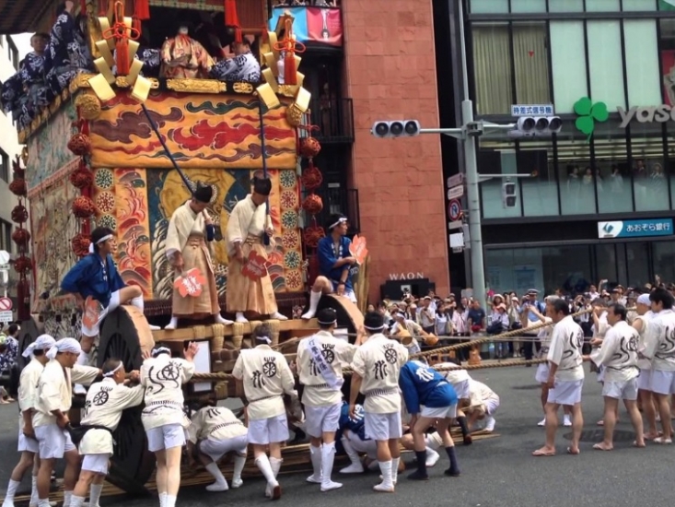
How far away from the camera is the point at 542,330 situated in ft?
48.7

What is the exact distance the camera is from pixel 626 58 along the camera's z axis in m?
29.5

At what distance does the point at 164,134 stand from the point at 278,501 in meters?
3.98

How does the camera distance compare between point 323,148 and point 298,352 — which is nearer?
point 298,352

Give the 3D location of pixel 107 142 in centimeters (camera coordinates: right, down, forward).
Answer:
(-238, -115, 987)

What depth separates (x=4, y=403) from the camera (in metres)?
20.8

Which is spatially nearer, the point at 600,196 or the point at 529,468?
the point at 529,468

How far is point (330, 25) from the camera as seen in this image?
1064 inches

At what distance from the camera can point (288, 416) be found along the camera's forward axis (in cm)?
1070

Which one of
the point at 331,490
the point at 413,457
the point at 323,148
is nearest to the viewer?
the point at 331,490

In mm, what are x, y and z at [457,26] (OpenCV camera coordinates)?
(3612, -6849, 28839)

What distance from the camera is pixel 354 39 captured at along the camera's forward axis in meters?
26.7

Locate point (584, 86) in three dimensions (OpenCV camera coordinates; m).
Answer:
(7.59, -5.14, 29.40)

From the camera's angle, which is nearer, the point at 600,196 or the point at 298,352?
the point at 298,352

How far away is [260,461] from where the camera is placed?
9.31 metres

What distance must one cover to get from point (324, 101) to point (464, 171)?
183 inches

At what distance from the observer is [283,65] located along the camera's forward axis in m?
11.0

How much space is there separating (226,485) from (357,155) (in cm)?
1777

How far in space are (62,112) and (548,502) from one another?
6556mm

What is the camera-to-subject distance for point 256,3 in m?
11.5

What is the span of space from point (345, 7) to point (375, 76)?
208 cm

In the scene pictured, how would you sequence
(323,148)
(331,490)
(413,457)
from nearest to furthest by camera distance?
(331,490)
(413,457)
(323,148)

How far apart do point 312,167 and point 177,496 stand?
13.0 ft
